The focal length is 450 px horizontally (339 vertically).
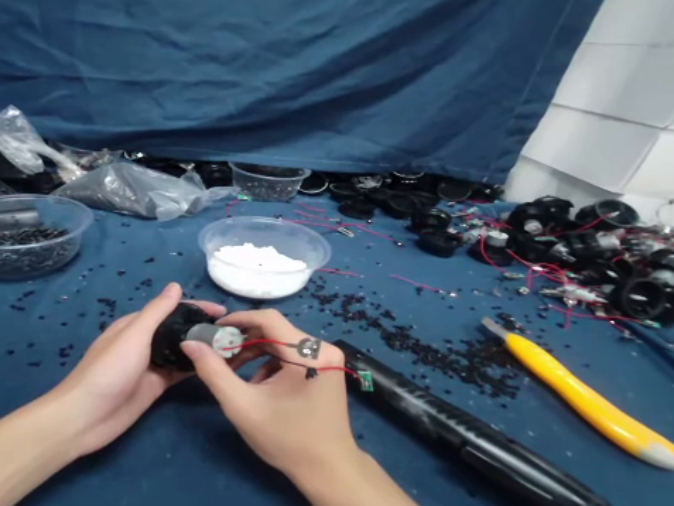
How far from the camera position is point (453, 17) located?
61.1cm

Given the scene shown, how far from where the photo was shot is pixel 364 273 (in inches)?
22.27

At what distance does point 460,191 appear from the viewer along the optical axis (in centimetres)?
89.1

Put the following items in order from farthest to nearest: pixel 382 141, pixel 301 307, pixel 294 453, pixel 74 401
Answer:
pixel 382 141 → pixel 301 307 → pixel 294 453 → pixel 74 401

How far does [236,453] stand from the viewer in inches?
12.79

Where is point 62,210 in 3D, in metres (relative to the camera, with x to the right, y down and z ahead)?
(-0.344, -0.067, 0.515)

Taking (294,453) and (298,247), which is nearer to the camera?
(294,453)

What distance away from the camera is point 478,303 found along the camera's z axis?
562 mm

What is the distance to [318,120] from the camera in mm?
707

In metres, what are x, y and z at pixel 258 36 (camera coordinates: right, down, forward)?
(-0.100, -0.385, 0.543)

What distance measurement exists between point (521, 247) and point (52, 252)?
59.6cm

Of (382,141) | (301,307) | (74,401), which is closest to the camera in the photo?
(74,401)

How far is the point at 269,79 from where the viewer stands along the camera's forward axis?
592 mm

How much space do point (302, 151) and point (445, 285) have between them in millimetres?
347

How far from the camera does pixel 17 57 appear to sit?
48.4 cm

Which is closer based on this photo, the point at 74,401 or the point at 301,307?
the point at 74,401

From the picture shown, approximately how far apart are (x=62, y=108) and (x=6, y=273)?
33.5cm

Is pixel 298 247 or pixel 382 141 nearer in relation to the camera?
pixel 298 247

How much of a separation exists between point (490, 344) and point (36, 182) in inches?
24.82

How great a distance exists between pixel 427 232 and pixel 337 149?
22.8 cm

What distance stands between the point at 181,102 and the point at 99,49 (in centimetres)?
14.0

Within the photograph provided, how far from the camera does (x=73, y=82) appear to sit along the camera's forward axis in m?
0.529

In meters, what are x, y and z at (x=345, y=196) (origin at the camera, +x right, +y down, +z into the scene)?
(0.013, -0.128, 0.770)
